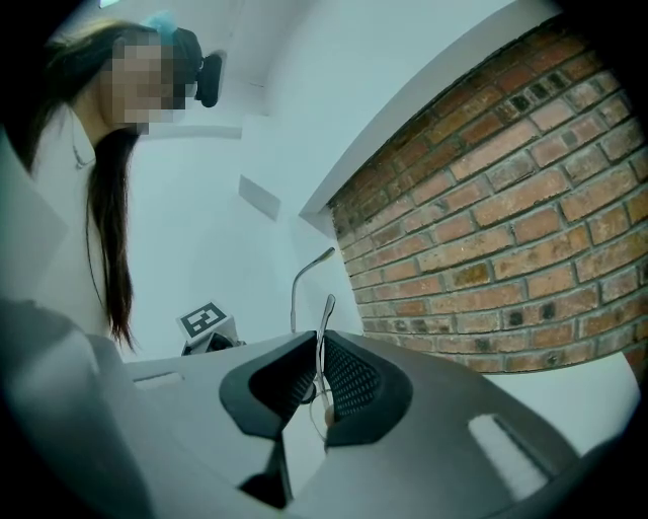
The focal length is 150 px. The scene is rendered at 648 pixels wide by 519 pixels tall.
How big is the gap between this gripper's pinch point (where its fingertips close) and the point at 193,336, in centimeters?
15.2

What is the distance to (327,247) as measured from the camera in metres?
0.659

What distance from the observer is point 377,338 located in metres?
0.534

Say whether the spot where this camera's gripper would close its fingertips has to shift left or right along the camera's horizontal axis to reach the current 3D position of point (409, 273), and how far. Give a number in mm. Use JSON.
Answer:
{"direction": "right", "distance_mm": 255}

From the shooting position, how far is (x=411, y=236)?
40.0 centimetres

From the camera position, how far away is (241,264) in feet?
1.797

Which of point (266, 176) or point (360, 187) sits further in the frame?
point (266, 176)

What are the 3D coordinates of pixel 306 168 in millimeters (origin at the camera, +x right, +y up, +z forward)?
(-69, 322, 514)

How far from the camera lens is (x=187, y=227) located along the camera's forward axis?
19.71 inches

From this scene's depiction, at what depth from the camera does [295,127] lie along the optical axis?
0.512 m

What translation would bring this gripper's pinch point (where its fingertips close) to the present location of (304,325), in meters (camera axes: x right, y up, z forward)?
(-0.070, -0.204, 0.428)

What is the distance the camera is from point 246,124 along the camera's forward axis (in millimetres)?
707

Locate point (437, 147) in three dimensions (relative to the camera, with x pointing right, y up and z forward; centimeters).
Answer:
(29.1, 28.1, 29.1)

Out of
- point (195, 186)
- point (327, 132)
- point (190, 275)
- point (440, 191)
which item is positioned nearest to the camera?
point (440, 191)

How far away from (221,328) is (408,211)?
0.491m

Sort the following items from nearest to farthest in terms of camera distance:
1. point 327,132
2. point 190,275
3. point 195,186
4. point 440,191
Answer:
point 440,191, point 327,132, point 190,275, point 195,186

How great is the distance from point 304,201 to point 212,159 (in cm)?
60.5

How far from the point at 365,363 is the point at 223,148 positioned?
3.551 ft

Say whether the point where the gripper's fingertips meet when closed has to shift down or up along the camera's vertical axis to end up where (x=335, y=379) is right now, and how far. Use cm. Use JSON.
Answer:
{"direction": "down", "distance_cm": 2.8}

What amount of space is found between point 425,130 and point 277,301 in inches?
28.79

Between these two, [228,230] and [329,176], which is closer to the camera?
[329,176]

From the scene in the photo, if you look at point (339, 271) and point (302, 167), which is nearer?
point (302, 167)

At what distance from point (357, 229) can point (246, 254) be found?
0.447 metres

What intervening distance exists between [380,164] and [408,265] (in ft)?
1.104

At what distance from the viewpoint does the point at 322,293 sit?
591 millimetres

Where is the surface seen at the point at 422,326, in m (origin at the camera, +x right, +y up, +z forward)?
(0.287, -0.207, 0.382)

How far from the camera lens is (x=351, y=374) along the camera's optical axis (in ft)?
0.242
